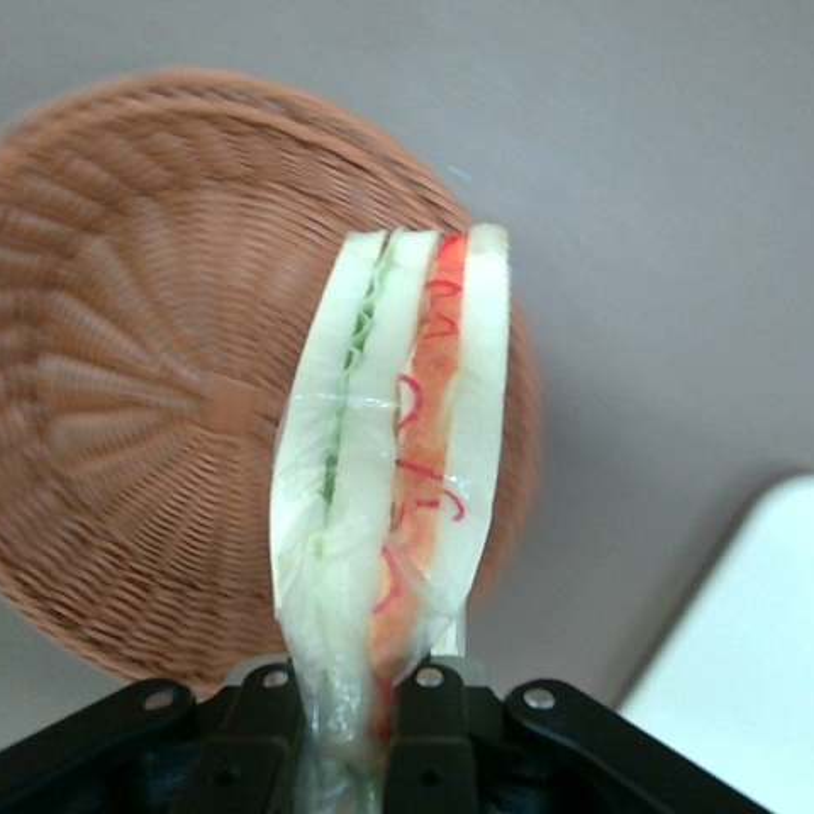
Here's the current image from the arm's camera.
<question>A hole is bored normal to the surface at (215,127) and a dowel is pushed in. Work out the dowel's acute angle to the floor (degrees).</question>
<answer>26</answer>
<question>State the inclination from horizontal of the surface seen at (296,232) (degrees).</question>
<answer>7</answer>
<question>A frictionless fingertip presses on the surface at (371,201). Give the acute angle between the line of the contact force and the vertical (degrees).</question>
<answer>62</answer>
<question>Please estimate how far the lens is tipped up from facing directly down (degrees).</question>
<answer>14</answer>
